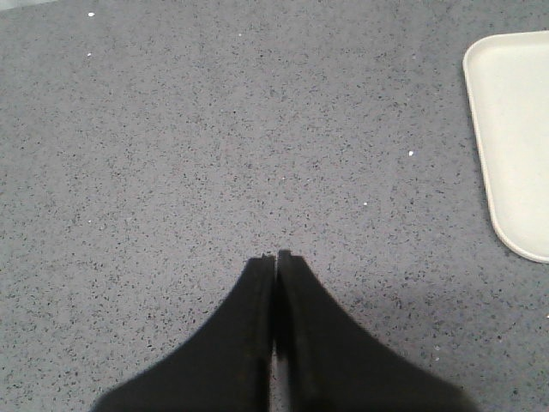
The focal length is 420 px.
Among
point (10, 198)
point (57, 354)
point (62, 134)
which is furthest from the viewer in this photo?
point (62, 134)

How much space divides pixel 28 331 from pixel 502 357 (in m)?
0.359

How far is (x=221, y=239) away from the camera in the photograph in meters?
0.358

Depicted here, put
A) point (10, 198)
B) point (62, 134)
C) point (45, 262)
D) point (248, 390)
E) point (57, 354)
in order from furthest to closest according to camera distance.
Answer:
point (62, 134) > point (10, 198) > point (45, 262) > point (57, 354) > point (248, 390)

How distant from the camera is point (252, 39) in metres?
0.473

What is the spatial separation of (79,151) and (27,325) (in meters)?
0.174

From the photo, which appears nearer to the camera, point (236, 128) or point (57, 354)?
point (57, 354)

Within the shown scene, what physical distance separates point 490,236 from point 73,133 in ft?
1.348

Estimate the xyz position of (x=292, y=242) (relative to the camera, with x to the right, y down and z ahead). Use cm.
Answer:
(1.4, 4.6, 34.4)

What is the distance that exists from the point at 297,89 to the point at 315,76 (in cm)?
2.3

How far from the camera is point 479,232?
0.320 metres

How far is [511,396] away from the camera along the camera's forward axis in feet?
0.874

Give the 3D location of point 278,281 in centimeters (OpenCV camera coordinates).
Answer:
(0.1, 2.5, 11.3)

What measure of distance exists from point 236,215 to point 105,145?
6.69 inches

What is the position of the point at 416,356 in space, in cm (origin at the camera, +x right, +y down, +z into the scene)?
(9.6, 11.5, 28.7)

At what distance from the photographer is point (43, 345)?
0.341 metres

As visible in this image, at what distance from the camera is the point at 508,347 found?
0.280 m

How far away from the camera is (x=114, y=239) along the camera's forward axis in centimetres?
37.7

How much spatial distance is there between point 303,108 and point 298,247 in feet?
0.474

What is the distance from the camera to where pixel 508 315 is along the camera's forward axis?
289 mm

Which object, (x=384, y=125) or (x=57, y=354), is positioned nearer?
(x=57, y=354)

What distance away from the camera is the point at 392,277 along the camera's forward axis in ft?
1.037

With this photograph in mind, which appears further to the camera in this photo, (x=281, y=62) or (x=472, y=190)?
(x=281, y=62)
